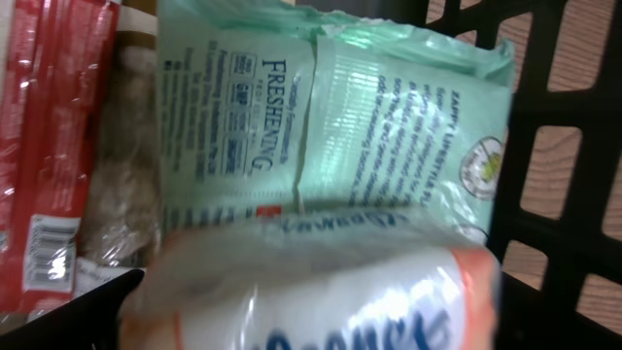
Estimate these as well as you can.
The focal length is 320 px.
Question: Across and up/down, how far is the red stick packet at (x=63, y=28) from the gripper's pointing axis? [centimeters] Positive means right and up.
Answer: (-8.7, 7.0)

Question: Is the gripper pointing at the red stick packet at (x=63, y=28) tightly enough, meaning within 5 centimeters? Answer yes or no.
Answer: No

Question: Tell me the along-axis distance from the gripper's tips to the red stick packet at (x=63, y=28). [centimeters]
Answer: 5.1

